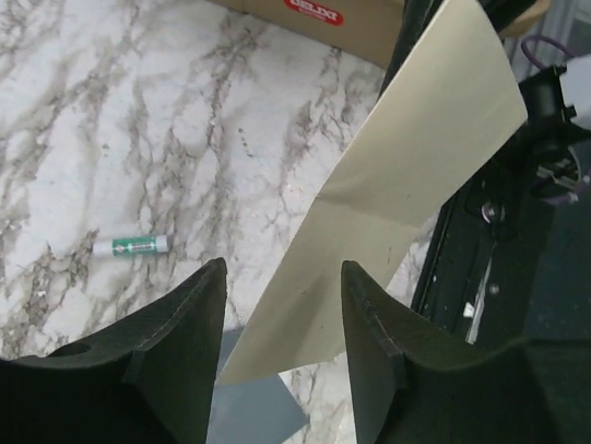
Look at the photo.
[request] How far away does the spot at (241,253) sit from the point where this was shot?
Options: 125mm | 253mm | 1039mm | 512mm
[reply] 512mm
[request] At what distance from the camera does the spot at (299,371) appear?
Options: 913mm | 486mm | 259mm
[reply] 486mm
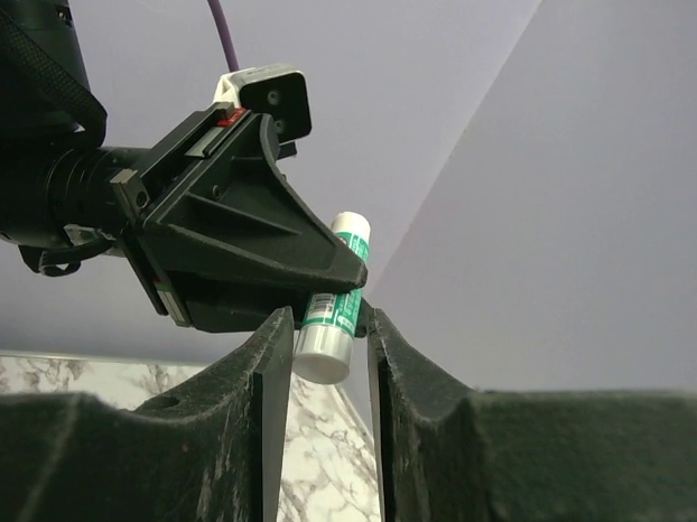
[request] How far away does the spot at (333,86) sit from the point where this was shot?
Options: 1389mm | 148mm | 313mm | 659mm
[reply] 659mm
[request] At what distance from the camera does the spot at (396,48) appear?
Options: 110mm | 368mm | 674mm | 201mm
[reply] 674mm
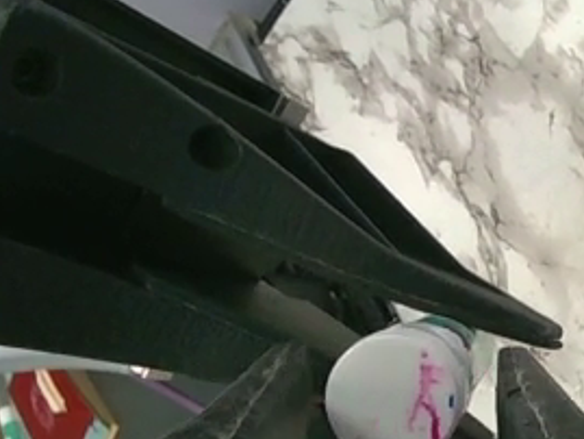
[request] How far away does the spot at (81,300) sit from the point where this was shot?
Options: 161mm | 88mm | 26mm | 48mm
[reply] 161mm
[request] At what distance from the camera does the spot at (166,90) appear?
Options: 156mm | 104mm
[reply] 156mm
